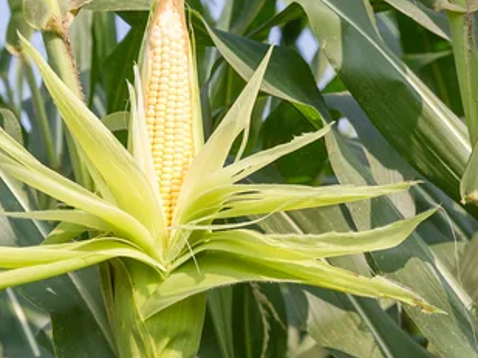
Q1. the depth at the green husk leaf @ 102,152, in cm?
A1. 88.8 cm

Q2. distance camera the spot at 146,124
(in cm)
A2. 93.7 cm

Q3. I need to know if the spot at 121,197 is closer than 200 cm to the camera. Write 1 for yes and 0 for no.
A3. 1

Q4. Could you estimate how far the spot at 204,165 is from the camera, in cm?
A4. 90.1 cm

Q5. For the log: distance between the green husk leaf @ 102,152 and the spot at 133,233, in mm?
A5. 53 mm

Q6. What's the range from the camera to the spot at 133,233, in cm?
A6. 89.8 cm

